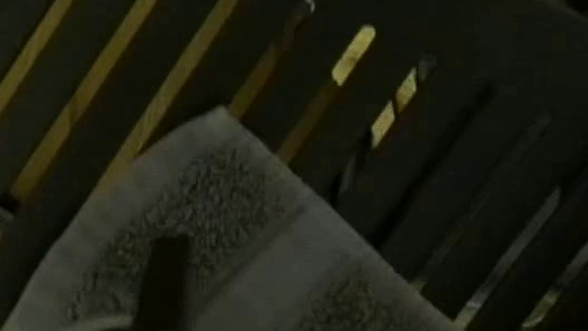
What is the depth value of the surface at <95, 299>? Give it in metres.

Around 0.293 meters.

Is the surface at <51, 153> more distant from the camera than 0.6 meters? Return a boolean.

False

Depth of the surface at <260, 240> from the viewer? Give it in metres.

Around 0.299 meters.

How far does the surface at <336, 205> lie from the point of view of this shot? Give it in metres.

Around 0.311 meters.

Where along the depth axis is the surface at <522, 232>, counting from the camera? Give it in metres.

Around 0.316 meters.

Depth to the surface at <451, 112>, please. Give it in metres.

Around 0.304 meters.

Tell me the distance between the camera and the surface at <46, 243>. Give it in metres.

Around 0.301 meters.

